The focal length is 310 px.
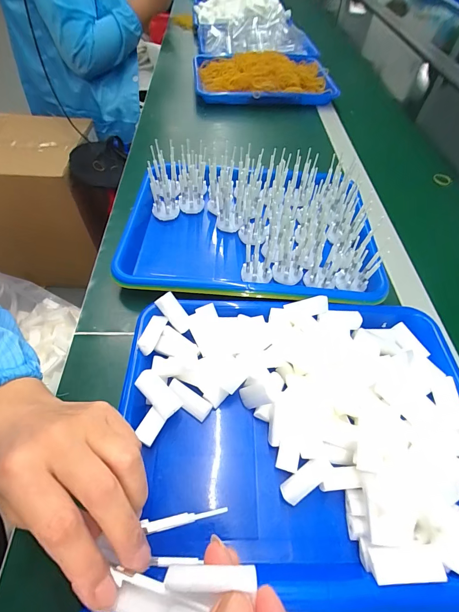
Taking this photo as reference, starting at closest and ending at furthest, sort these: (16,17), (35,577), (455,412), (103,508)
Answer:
(103,508) → (35,577) → (455,412) → (16,17)

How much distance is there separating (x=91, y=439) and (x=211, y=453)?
12.0 centimetres

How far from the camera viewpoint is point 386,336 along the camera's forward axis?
0.335 m

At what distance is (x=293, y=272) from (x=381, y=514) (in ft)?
0.833

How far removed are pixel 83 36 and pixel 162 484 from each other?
109.1 cm

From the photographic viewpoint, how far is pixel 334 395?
0.285 m

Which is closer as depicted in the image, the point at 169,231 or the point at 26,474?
the point at 26,474

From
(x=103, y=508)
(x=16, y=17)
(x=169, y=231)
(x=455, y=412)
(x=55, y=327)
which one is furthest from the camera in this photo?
(x=16, y=17)

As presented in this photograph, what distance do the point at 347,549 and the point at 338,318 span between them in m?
0.204

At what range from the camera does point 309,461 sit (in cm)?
25.9

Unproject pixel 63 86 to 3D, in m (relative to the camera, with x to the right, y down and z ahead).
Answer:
(-0.511, -0.679, 0.942)

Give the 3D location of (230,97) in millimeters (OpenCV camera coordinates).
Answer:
(3, -454, 664)

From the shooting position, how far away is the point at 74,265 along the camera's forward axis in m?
1.120

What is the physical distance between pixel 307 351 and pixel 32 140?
1.085 m

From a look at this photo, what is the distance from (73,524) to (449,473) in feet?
0.935

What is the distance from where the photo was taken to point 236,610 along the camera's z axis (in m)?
0.136

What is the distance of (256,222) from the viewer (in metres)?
0.410

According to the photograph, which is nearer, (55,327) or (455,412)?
(455,412)

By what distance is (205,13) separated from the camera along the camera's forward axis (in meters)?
0.974

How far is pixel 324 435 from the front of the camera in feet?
0.890

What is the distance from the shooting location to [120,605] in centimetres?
16.2

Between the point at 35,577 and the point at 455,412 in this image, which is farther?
the point at 455,412

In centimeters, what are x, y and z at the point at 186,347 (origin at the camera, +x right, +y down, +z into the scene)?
(-4.5, 4.3, 31.9)
